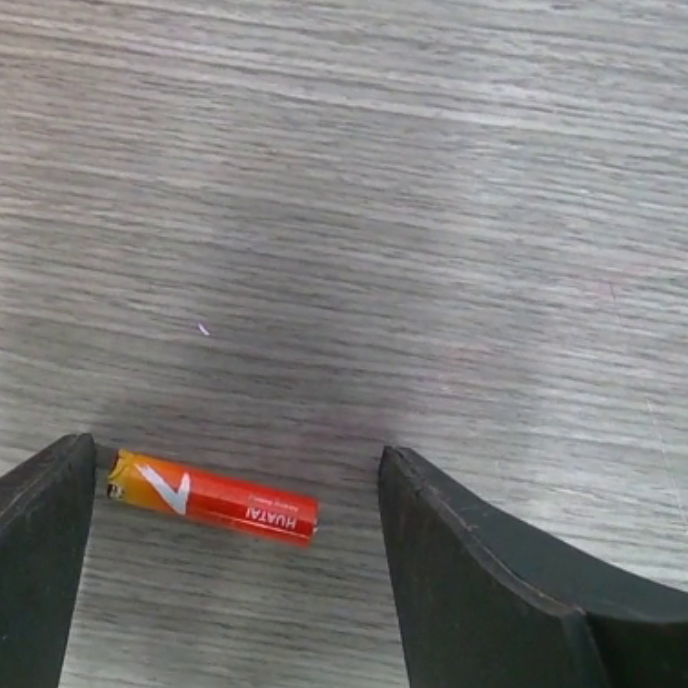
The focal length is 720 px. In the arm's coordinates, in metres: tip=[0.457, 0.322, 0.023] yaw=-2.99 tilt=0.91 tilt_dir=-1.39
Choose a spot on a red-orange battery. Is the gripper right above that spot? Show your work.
Red-orange battery: pixel (148, 483)
Where the gripper would land: (233, 459)
Error right in the picture ≈ -0.018 m
Error up in the picture ≈ -0.005 m
Picture right, in the arm's axes = (cos(yaw), sin(yaw)) = (cos(-2.99), sin(-2.99)) = (-0.989, -0.151)
Picture up, in the arm's axes = (-sin(yaw), cos(yaw)) = (0.151, -0.989)
Move = error right * picture right + error up * picture up = -0.018 * (-0.989, -0.151) + (-0.005) * (0.151, -0.989) = (0.017, 0.008) m
New position = tip + move = (0.457, 0.322) + (0.017, 0.008) = (0.474, 0.330) m
Distance to move = sqrt(0.017^2 + 0.008^2) = 0.019 m
Lined up (within 0.02 m)? 0.019 < 0.02, so yes
